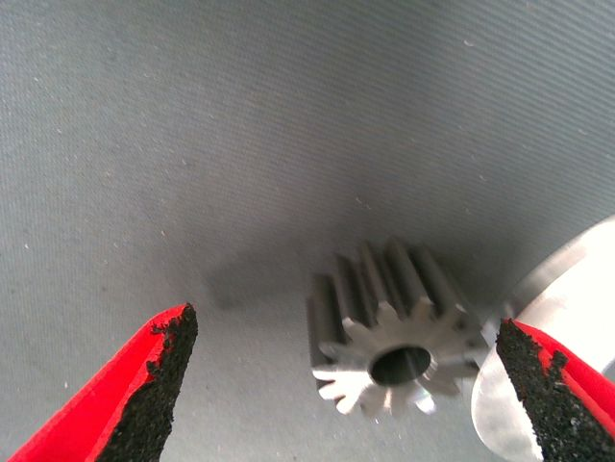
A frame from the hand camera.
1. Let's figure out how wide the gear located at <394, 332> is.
3.8 cm
